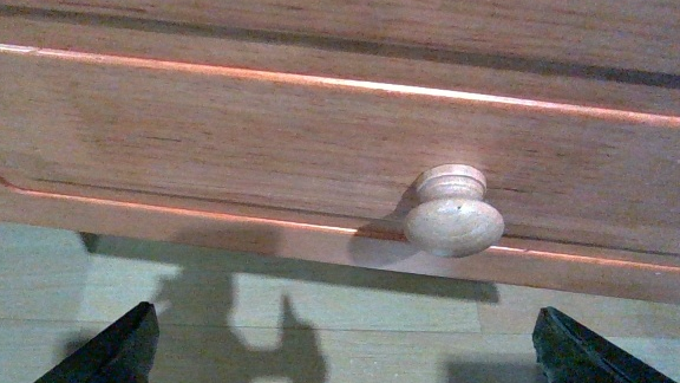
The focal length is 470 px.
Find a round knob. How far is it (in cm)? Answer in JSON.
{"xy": [452, 224], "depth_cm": 11.8}
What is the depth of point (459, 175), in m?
0.121
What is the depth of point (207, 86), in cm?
11.1
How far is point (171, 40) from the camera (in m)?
0.101
